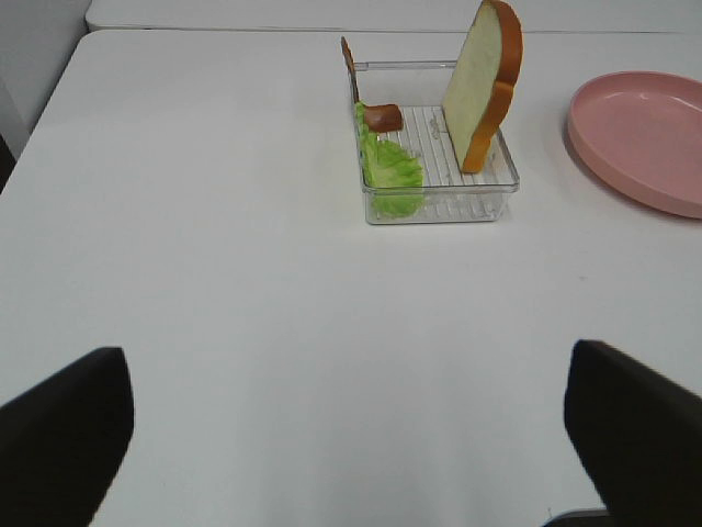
From the fingertips, the distance to the slice comes to 41 centimeters.
